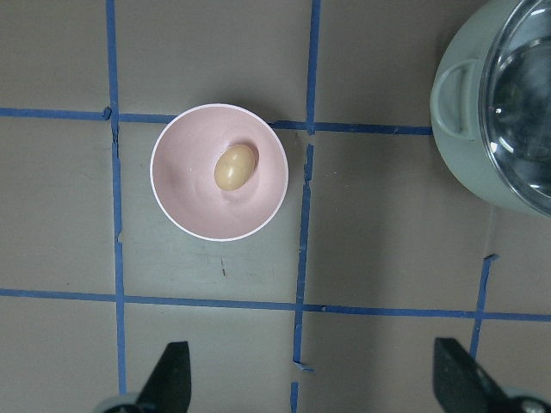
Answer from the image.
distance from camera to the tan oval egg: 46.0 cm
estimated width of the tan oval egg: 5.6 cm
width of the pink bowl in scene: 14.9 cm
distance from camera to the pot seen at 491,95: 35.5 cm
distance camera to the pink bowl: 47.5 cm
